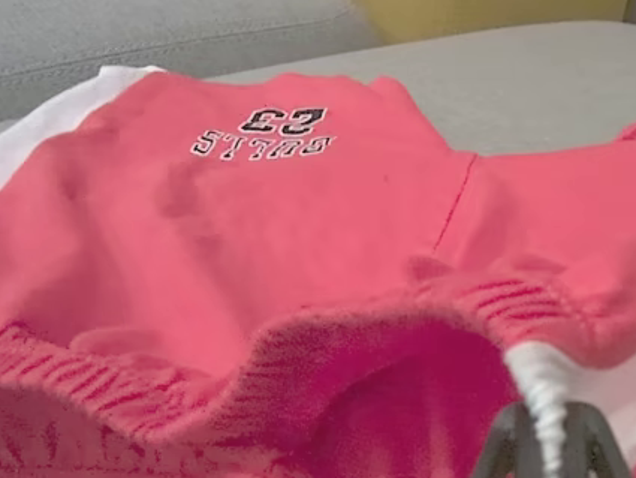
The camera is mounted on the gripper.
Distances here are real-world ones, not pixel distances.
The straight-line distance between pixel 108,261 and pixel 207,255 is 2.9 cm.
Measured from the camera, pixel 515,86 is 44.5 cm away.
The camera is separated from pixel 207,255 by 26.6 cm.
